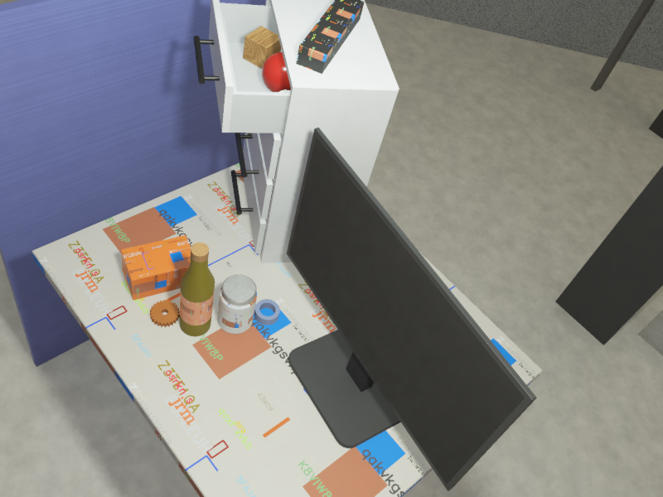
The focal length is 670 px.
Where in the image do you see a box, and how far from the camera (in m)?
(329,34), 1.114 m

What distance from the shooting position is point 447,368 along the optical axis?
96.9 centimetres

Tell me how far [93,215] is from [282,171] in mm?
688

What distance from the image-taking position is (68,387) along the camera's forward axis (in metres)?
1.947

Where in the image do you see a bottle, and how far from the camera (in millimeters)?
[196, 293], 1171 millimeters

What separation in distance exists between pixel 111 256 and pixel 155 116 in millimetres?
396

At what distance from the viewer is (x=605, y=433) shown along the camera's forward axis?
2194 mm

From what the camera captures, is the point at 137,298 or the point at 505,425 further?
the point at 137,298

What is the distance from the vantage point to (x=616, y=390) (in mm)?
2310

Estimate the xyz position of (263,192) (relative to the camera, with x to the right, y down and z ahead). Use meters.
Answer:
(-0.130, -0.108, 1.288)

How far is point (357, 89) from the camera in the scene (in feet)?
3.594

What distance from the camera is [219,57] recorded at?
1133mm

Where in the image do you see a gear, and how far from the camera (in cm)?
(162, 318), 127.6 cm

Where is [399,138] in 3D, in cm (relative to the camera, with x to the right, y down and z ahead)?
(29.6, -48.1, 293.4)

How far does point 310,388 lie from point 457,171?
72.00 inches

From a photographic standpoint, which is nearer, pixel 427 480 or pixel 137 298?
pixel 137 298

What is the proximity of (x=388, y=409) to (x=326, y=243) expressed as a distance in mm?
339

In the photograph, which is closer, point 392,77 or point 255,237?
point 392,77

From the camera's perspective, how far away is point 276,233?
134.8cm

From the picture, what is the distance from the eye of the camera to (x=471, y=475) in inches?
79.30
